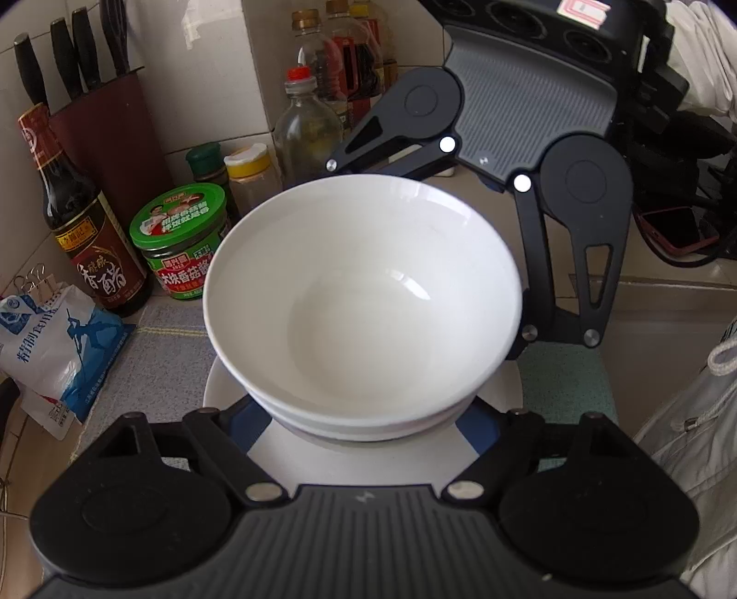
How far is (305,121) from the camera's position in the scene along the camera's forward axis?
0.914ft

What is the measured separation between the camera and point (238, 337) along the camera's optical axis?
117 mm

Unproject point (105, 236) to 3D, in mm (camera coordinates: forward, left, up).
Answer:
(252, 246, 69)

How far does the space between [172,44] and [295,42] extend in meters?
0.147

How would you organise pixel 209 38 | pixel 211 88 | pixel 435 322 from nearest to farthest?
pixel 435 322, pixel 209 38, pixel 211 88

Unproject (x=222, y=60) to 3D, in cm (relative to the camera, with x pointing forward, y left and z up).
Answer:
(26.5, 14.8, 25.8)

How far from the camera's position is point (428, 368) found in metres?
0.139

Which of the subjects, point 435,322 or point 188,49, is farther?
point 188,49

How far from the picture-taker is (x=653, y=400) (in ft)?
1.090

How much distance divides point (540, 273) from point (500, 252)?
23 millimetres

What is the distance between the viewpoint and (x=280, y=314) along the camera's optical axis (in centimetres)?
14.4

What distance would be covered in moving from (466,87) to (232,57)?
0.276 meters

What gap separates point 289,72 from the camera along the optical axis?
9.90 inches

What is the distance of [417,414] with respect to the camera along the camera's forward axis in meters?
0.086

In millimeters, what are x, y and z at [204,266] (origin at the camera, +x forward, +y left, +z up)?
(292, 148, 39)

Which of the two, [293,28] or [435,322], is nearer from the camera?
[435,322]

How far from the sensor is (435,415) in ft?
0.294

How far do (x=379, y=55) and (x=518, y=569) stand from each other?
0.632 meters

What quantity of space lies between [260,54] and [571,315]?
36.2 cm

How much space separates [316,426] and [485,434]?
0.186ft

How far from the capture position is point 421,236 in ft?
0.489

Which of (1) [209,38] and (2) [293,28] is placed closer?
(1) [209,38]

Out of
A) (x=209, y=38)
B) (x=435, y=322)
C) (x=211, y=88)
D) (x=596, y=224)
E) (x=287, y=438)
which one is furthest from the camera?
(x=211, y=88)
